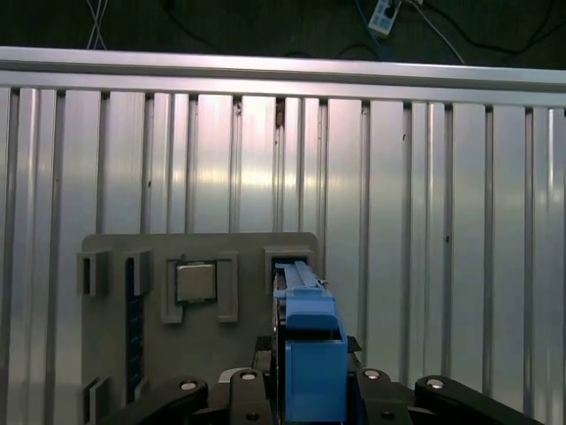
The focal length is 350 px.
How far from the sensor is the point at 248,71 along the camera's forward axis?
12.74 inches

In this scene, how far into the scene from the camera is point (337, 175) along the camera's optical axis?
12.84 inches

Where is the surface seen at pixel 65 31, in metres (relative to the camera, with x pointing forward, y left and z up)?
(1.161, 0.723, 0.619)

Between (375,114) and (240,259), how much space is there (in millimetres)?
184

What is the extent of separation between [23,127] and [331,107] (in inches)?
11.08

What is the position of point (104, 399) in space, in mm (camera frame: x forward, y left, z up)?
(294, 149, -155)

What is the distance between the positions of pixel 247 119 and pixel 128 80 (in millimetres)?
114

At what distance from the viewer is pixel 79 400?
0.280 meters

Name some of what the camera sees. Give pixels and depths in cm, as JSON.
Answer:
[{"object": "small square silver chip", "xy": [195, 283], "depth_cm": 30.0}, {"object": "thin dark-blue strip", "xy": [133, 336], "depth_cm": 29.0}]

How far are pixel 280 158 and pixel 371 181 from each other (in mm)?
88

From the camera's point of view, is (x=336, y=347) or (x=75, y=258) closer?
(x=336, y=347)

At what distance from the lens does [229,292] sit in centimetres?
30.3

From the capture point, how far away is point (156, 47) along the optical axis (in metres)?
1.163

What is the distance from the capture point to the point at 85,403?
0.282 meters

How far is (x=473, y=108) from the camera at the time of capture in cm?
33.3

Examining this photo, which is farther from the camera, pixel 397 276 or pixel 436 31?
pixel 436 31

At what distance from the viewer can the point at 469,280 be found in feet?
1.076
